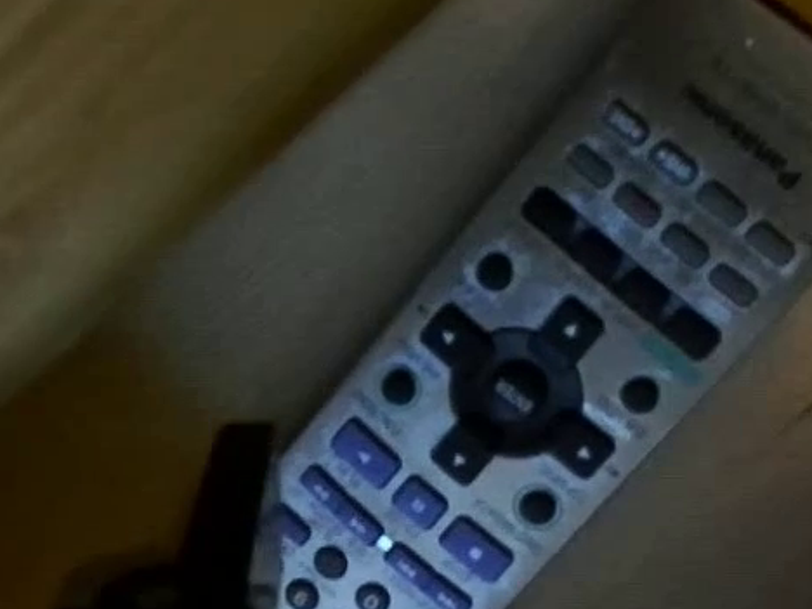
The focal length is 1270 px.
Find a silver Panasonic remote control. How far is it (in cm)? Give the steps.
Location: (720, 157)
Edges: (452, 247), (667, 431)
Size in the image = sqrt((667 - 452)^2 + (431 - 247)^2) = 283 px
Actual size ≈ 4.8 cm
Depth = focal length * actual size / size in the image = 1270 * 4.8 / 283 = 21.5 cm
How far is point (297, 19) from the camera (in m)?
0.094
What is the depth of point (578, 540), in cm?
24.4
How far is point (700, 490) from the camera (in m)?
0.239
